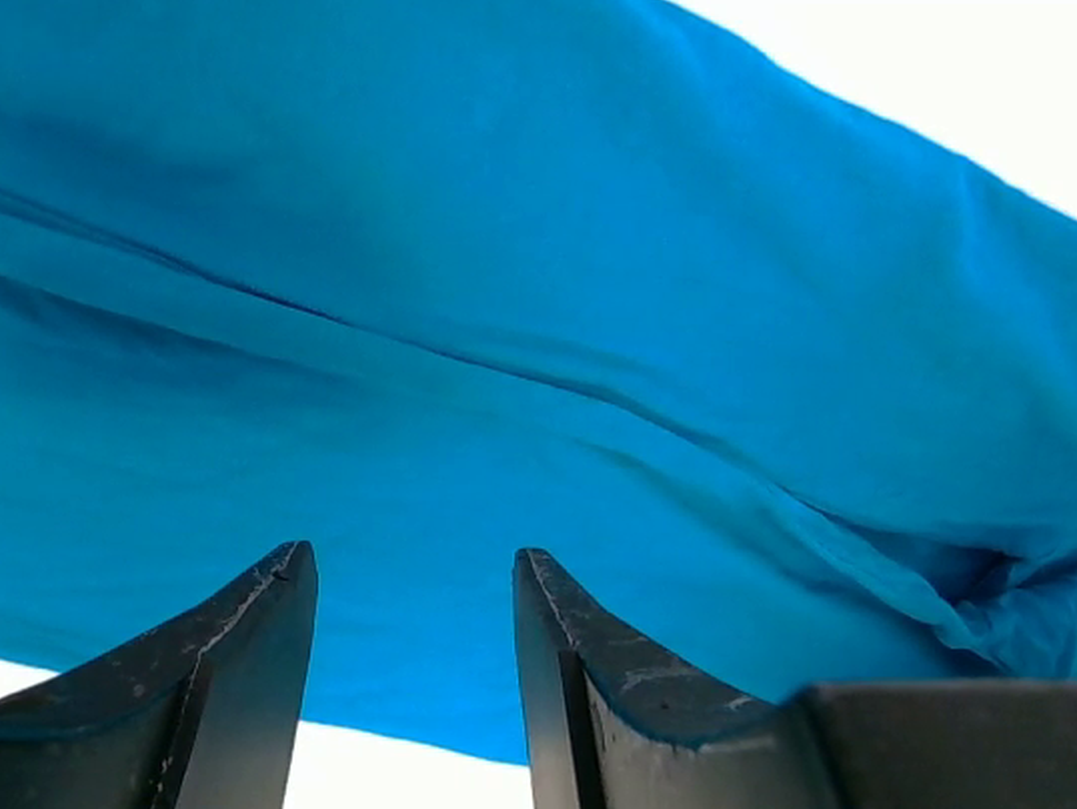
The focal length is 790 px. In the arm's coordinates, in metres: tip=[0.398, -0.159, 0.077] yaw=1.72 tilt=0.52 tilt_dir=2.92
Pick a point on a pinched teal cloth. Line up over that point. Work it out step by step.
Pinched teal cloth: pixel (425, 283)
Going straight down, the gripper lands at: (374, 454)
Error right in the image ≈ 0.013 m
Error up in the image ≈ 0.042 m
Image right, in the arm's axes = (cos(yaw), sin(yaw)) = (cos(1.72), sin(1.72)) = (-0.149, 0.989)
Image up, in the arm's axes = (-sin(yaw), cos(yaw)) = (-0.989, -0.149)
Move = error right · image right + error up · image up = 0.013 · (-0.149, 0.989) + 0.042 · (-0.989, -0.149) = (-0.043, 0.007) m
New position = tip + move = (0.398, -0.159) + (-0.043, 0.007) = (0.355, -0.152) m
Distance to move = √((-0.043)² + 0.007²) = 0.044 m
Lined up to begin with (within 0.02 m)? 0.044 ≥ 0.02, so no
